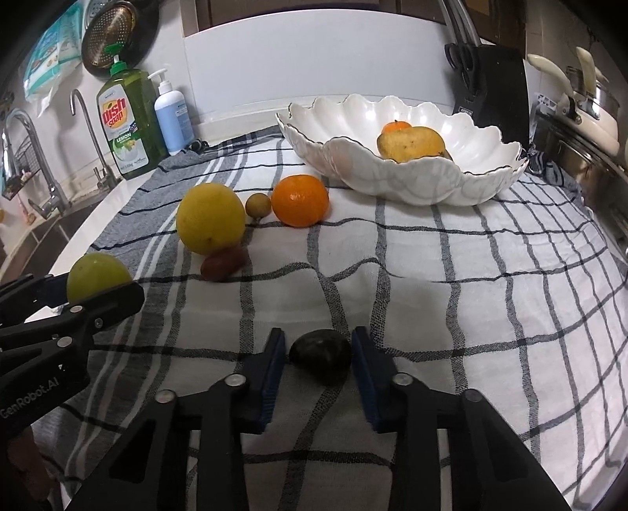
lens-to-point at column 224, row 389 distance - 7.0 cm
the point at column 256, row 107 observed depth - 37.9 cm
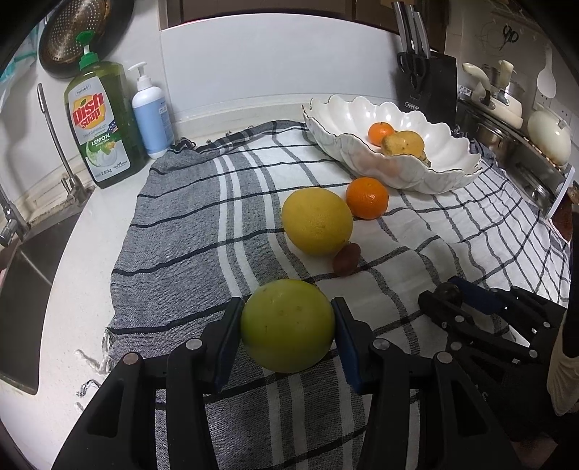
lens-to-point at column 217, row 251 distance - 19.6 cm
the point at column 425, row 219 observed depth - 22.4 cm
